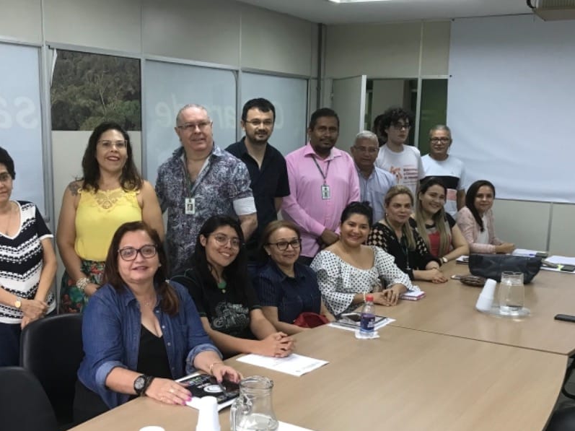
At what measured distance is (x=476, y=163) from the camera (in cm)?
730

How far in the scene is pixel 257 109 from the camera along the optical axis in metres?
4.13

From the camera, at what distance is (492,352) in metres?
2.98

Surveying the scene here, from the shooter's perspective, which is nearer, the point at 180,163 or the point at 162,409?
the point at 162,409

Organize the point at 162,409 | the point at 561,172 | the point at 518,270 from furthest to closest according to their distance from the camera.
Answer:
1. the point at 561,172
2. the point at 518,270
3. the point at 162,409

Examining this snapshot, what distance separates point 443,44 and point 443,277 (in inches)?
135

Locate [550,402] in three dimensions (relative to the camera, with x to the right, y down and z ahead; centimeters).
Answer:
(90, 64, 240)

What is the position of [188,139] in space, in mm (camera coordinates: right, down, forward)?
(-533, -405, 3773)

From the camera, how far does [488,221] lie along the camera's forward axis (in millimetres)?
5945

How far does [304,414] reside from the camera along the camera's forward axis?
2.21 meters

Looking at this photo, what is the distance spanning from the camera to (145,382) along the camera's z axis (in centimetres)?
230

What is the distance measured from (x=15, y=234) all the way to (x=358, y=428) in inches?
77.5

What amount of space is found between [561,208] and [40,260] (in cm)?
529

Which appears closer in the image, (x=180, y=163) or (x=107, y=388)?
(x=107, y=388)

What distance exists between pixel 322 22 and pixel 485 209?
2743 millimetres

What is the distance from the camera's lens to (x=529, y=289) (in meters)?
4.35

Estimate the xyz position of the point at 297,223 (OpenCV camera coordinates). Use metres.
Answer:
(0.06, 0.05, 4.62)

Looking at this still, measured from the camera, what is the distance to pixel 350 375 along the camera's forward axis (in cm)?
260

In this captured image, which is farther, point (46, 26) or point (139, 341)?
point (46, 26)

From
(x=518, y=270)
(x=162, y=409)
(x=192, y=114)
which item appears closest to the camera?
(x=162, y=409)

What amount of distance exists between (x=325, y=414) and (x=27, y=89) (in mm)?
2911

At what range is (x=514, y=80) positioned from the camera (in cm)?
704

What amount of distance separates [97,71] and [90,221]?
1.46 metres
